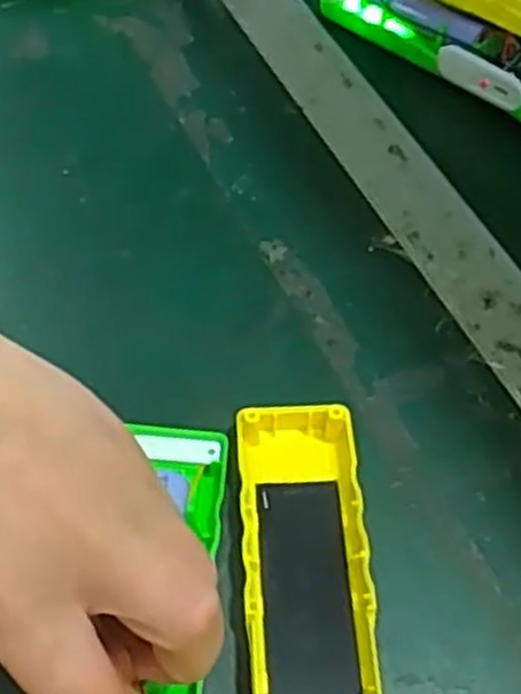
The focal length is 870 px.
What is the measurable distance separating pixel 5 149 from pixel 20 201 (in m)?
0.032

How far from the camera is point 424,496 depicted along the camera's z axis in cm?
33.0

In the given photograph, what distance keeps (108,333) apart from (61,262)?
4.3cm

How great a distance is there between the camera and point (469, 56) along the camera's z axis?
42.3 centimetres

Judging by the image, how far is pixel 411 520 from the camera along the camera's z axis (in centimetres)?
32.5

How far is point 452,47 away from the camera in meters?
0.427

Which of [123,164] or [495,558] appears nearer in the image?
[495,558]

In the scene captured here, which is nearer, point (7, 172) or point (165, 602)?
point (165, 602)

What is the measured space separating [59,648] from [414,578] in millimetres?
147

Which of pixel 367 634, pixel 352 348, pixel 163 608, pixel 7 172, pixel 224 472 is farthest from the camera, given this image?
pixel 7 172

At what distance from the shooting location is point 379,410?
1.147 ft

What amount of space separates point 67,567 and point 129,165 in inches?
9.48

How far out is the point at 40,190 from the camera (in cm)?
39.5

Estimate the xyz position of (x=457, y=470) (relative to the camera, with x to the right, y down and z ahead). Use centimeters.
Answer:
(7.5, 4.7, 33.7)

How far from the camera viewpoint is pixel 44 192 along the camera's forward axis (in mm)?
394

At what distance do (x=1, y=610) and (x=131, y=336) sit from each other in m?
0.165

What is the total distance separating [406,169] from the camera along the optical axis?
16.32 inches

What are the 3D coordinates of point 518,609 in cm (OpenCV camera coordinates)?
(9.0, 9.2, 31.1)

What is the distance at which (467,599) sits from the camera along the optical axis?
31.1cm

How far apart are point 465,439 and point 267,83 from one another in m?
0.209

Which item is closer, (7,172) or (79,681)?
(79,681)

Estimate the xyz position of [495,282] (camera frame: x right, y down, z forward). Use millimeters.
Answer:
(102, -28, 383)

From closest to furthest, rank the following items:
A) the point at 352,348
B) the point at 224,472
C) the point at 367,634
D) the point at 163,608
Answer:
1. the point at 163,608
2. the point at 367,634
3. the point at 224,472
4. the point at 352,348
